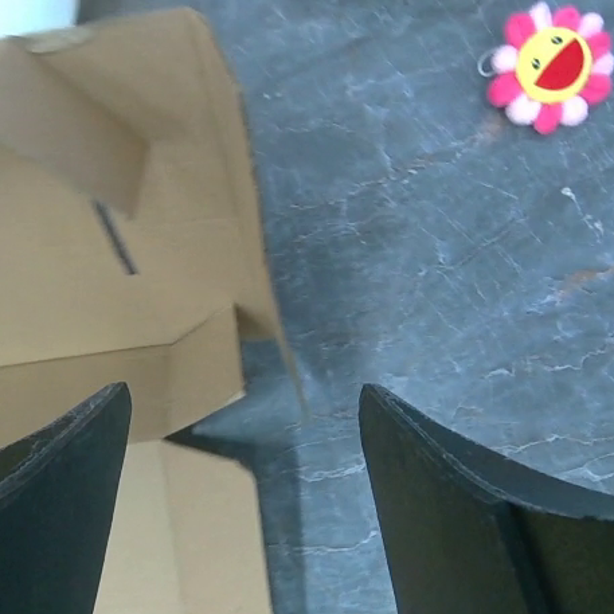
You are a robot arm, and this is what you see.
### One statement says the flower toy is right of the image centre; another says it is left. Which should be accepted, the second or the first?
the first

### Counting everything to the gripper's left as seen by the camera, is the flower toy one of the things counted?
no

